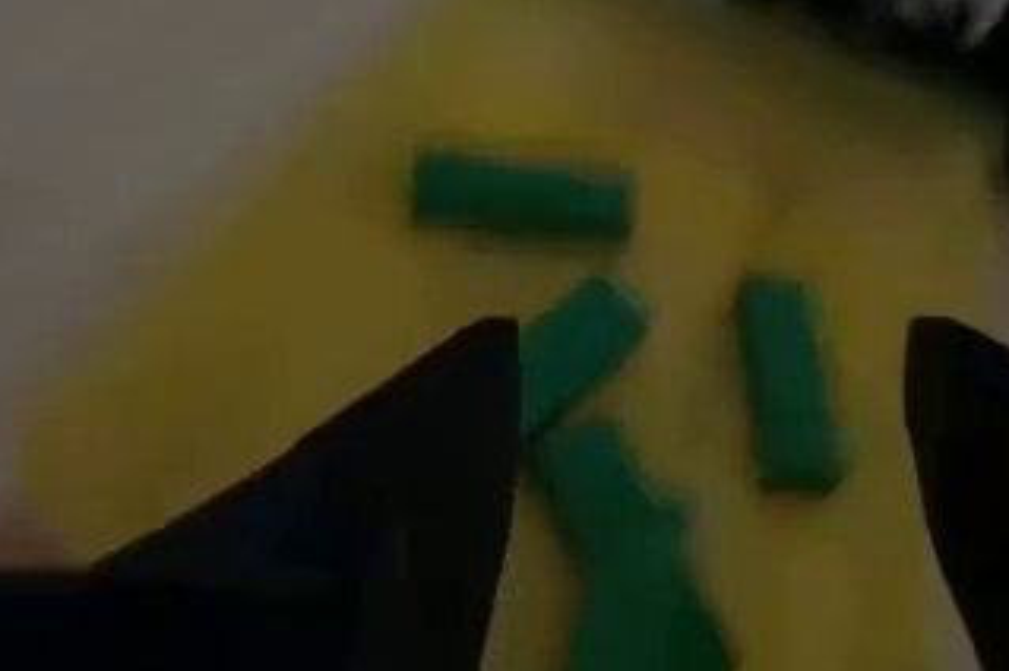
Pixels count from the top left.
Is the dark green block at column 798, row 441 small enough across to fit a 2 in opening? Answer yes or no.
yes
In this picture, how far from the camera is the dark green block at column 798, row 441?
Around 0.300 m.
